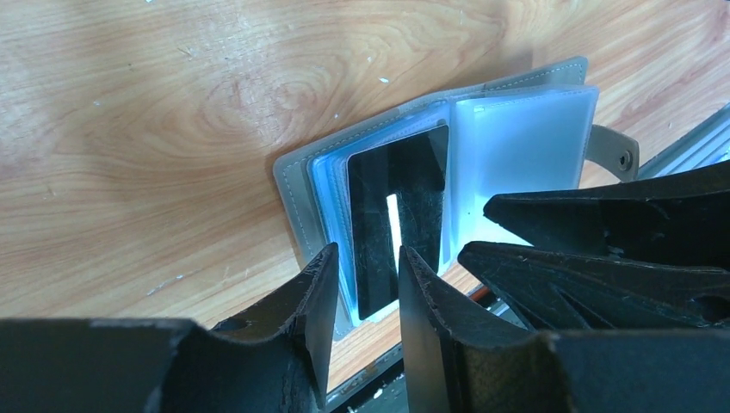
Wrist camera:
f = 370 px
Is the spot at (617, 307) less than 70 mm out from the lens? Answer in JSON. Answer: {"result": false}
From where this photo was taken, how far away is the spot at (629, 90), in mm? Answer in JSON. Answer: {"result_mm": 275}
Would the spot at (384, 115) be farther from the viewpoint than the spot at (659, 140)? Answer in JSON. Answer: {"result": false}
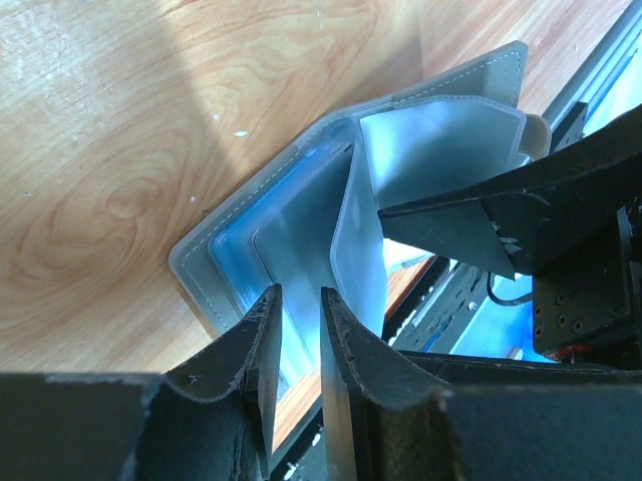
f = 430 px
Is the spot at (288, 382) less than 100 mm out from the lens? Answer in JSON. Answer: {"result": false}
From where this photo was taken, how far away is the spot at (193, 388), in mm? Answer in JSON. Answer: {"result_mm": 66}
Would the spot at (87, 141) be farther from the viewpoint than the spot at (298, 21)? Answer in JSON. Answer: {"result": false}
